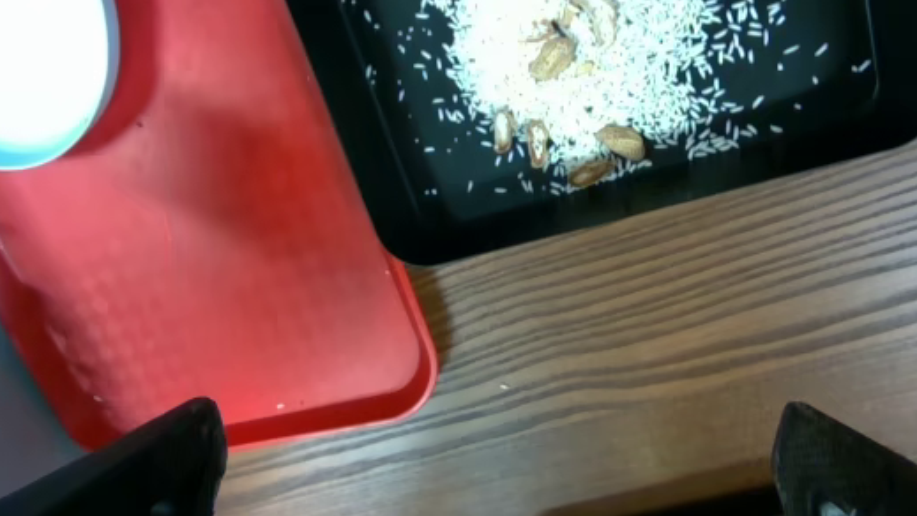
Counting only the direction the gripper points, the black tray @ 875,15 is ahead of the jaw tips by 21.0 centimeters.
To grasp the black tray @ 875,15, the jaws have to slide right.
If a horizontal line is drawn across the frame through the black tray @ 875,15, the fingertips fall below it.
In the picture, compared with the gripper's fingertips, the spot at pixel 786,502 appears lower.
